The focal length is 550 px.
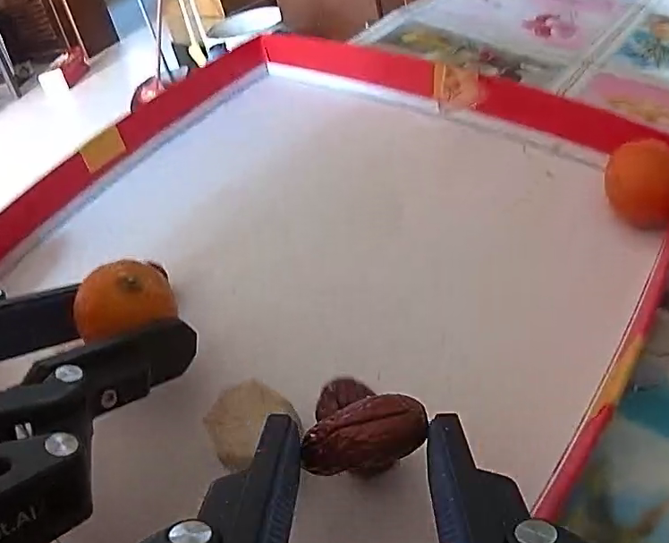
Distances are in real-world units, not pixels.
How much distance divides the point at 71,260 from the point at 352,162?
141 millimetres

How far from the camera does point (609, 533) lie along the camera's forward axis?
0.405 ft

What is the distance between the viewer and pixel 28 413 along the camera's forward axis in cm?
10.3

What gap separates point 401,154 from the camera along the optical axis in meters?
0.252

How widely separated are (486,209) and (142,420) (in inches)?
6.04

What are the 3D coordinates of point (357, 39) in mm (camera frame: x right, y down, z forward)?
(14, -160, 357)

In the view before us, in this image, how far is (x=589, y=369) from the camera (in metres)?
0.158

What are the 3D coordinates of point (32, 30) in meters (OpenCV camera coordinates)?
(-2.246, -1.780, 3.354)

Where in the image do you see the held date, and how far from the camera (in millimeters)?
[363,433], 121 millimeters

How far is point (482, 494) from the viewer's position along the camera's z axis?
0.092 meters

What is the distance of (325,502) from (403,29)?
326 mm

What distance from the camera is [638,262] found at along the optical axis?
0.603ft

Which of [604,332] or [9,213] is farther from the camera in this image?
[9,213]

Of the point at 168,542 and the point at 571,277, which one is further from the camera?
the point at 571,277

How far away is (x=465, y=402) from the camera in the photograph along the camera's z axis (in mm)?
159

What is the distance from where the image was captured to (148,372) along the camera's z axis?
14.1 centimetres

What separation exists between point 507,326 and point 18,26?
454.3cm

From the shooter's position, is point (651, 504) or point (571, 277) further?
point (571, 277)
